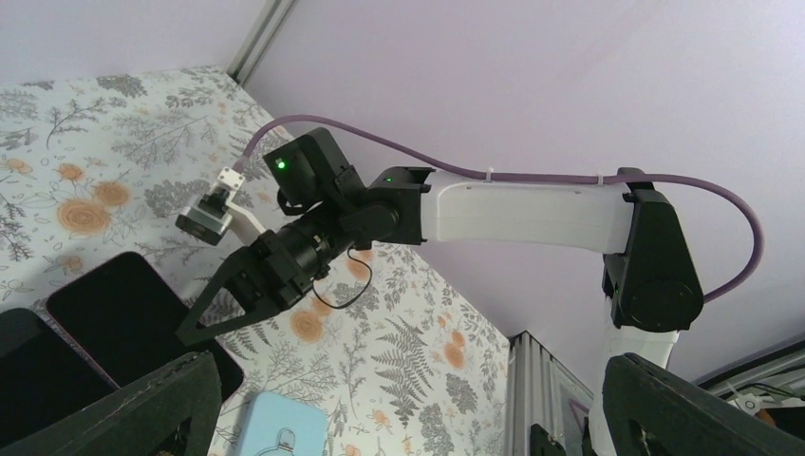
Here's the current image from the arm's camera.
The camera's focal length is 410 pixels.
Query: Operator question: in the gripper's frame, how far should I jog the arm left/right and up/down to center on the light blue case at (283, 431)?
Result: 11.1 centimeters left and 24.5 centimeters down.
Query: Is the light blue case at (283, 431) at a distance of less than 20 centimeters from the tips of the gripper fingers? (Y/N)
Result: N.
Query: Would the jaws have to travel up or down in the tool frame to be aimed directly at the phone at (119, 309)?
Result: Down.
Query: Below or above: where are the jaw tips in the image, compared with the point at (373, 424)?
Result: Above.
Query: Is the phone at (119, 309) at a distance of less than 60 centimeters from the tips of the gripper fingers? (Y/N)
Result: Y.
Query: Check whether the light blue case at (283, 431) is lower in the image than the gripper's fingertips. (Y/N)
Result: Y.
